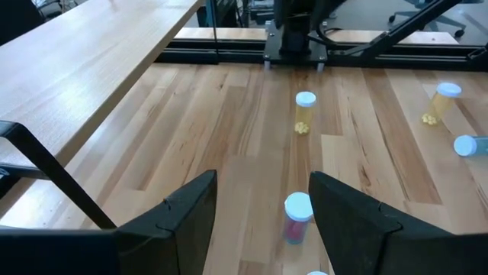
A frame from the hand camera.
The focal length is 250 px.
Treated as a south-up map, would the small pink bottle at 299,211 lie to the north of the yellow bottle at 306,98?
yes
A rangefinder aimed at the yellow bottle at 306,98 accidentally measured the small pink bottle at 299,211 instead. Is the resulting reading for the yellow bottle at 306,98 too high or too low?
too low
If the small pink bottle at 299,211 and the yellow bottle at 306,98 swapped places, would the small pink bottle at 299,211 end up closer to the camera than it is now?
no
